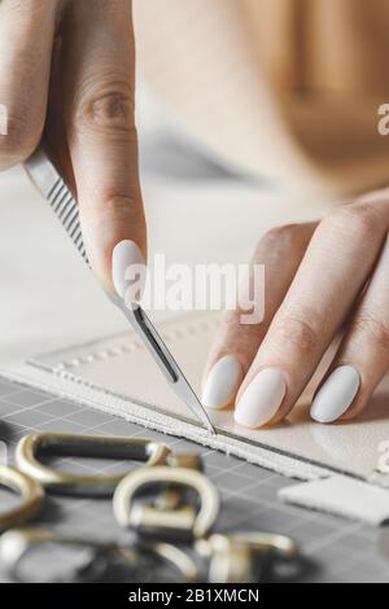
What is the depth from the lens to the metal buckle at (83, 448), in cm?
52.2
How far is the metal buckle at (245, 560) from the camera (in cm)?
46.7
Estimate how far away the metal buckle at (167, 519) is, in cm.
48.4
